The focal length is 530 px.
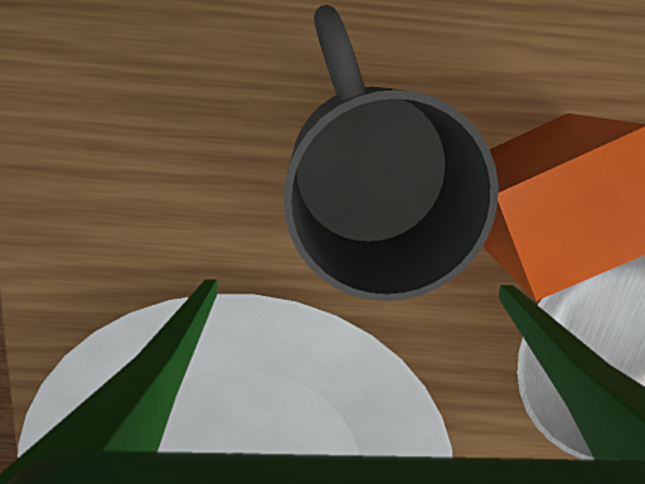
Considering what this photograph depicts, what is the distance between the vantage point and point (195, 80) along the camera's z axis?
0.26m

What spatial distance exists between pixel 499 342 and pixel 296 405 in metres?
0.13

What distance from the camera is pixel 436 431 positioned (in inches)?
11.99

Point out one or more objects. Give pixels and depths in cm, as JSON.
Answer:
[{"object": "bowl", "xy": [602, 328], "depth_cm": 30.4}, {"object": "plate", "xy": [261, 385], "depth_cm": 31.1}, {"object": "mug", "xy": [386, 183], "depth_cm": 27.6}, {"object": "block", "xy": [568, 202], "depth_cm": 21.4}]

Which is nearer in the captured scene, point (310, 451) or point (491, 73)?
point (491, 73)

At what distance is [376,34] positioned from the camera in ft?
0.85

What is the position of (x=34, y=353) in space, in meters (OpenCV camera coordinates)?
(-0.167, 0.065, 0.306)

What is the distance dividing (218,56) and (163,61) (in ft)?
0.09

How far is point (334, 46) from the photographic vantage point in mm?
196

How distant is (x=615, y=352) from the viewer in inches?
12.17

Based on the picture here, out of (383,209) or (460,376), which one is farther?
(460,376)

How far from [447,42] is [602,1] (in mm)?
77

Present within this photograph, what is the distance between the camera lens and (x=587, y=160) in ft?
0.69

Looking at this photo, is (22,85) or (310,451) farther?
(310,451)

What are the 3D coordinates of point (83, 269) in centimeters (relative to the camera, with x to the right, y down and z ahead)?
(-13.2, 1.5, 29.2)

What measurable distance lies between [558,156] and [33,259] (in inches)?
10.63

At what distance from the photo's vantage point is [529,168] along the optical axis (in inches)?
8.75

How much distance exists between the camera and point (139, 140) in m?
0.27
